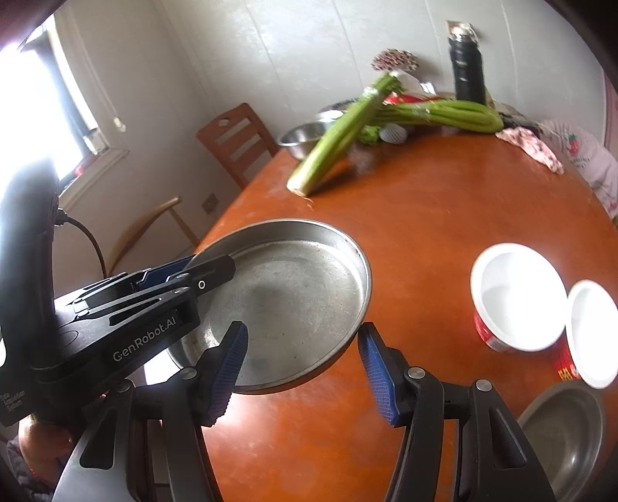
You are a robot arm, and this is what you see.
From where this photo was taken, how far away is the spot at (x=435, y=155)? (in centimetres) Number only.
40.3
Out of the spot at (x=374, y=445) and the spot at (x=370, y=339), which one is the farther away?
spot at (x=374, y=445)
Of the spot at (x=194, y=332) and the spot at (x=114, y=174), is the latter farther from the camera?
Yes
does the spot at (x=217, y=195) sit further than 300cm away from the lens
No
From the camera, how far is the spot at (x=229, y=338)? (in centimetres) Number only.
10.2
